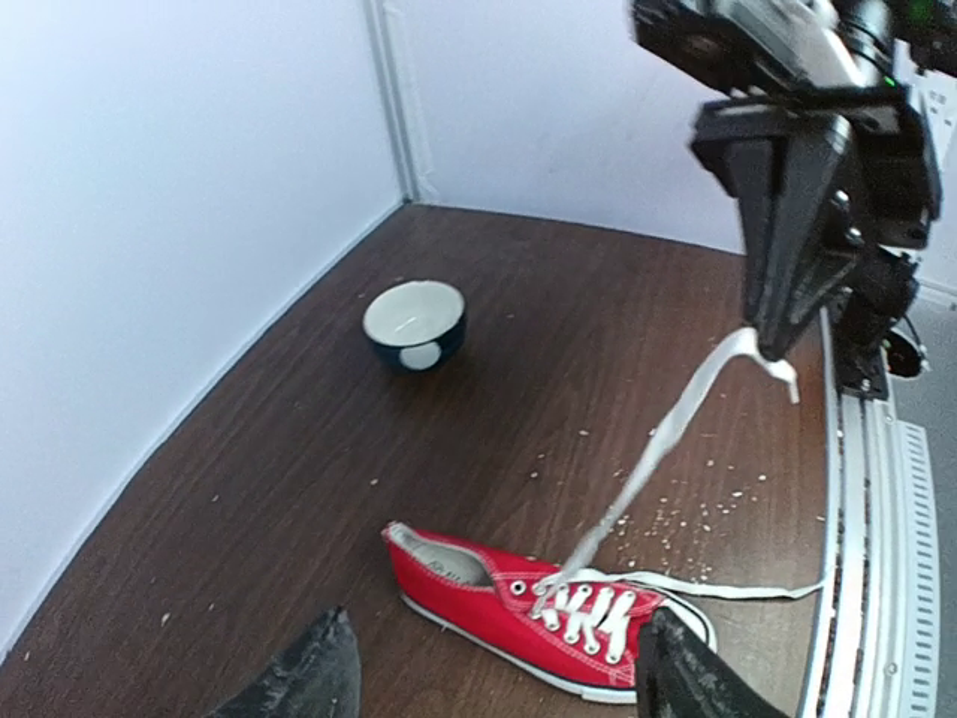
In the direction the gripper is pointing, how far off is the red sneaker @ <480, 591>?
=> Estimated 0.173 metres.
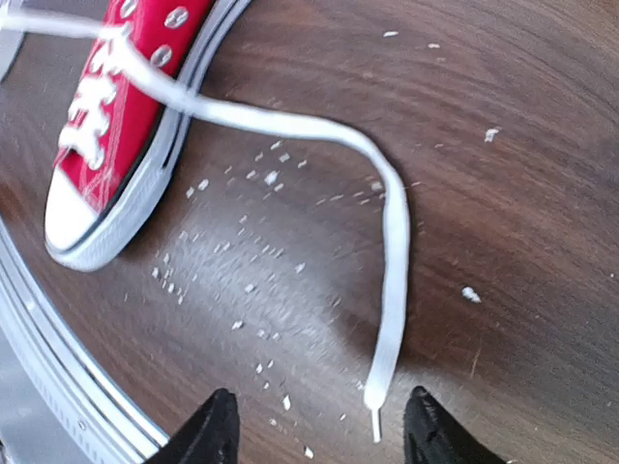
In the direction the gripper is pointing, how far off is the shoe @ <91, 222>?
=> Estimated 0.067 metres.
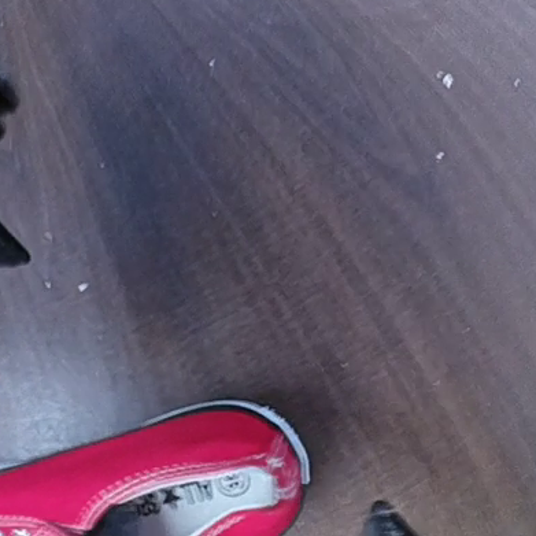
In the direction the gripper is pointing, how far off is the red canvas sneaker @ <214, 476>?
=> Estimated 0.043 metres.
